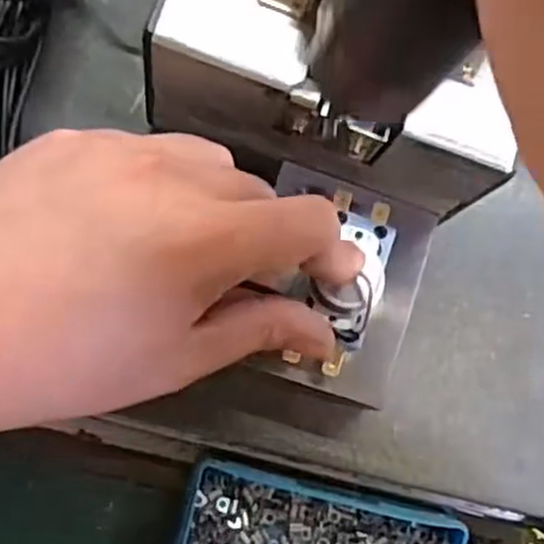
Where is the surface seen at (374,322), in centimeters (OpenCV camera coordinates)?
(3.9, 2.0, 28.6)

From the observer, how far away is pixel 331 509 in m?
0.316

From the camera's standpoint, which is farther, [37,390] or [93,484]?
[93,484]

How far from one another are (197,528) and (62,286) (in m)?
0.155

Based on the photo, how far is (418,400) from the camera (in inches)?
12.08

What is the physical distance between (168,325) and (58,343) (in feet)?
0.097

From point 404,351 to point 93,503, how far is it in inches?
5.68

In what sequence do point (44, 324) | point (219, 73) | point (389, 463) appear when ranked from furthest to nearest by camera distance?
point (389, 463), point (219, 73), point (44, 324)

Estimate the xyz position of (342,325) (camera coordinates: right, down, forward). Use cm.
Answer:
(2.5, 1.9, 26.2)

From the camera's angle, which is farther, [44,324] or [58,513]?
[58,513]

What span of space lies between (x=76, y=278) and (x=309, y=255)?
2.64 inches

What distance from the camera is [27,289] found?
18.6 centimetres

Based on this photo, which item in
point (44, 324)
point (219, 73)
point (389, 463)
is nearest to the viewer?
point (44, 324)

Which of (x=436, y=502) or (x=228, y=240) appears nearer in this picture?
(x=228, y=240)

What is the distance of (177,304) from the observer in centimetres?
19.9

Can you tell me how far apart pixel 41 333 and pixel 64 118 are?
0.510 feet

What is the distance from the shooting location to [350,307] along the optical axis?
26.2cm

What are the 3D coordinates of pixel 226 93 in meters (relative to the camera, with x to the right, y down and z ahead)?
(-0.016, -0.061, 0.257)

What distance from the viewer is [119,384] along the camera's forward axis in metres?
0.197

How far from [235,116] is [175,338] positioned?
0.098 m

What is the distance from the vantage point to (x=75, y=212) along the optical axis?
0.634ft

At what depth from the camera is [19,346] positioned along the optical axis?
0.186 meters

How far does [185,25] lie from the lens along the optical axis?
0.238 meters
